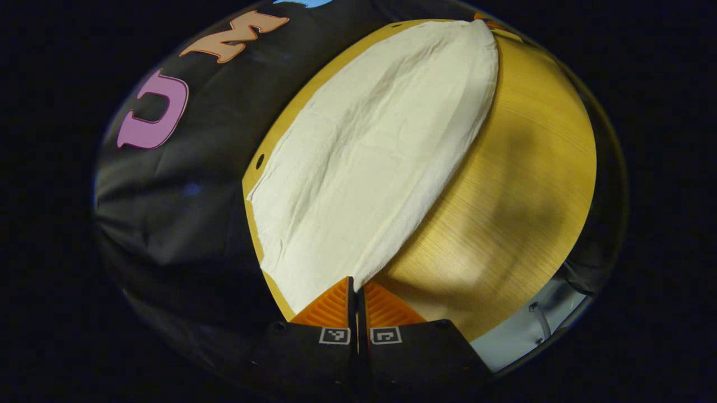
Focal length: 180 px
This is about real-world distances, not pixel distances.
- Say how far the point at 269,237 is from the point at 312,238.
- 0.130 m.
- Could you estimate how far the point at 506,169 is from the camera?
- 0.100 m.
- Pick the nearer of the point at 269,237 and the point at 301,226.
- The point at 301,226.
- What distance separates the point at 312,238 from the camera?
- 0.203 m.
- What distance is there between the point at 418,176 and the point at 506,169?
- 0.075 m.
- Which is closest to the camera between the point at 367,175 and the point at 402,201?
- The point at 402,201.
